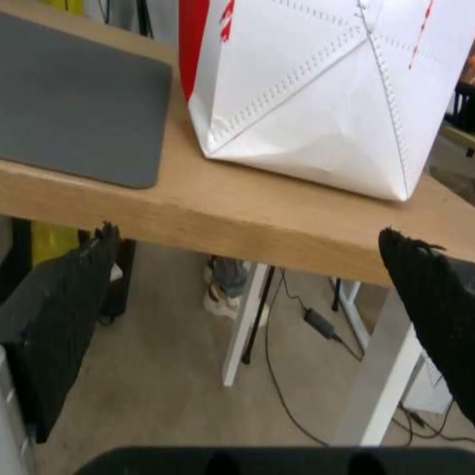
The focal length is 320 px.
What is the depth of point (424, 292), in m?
0.10
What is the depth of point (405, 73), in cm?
24.1
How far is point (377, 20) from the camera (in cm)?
22.6
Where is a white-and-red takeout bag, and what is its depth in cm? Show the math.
Pixel: (322, 91)
Edge pixels: (187, 100), (448, 100)
Apparent size = 448 - 187 = 261 px
Actual size ≈ 21.0 cm
Distance from the camera = focal length · actual size / apparent size = 320 · 21.0 / 261 = 25.7 cm
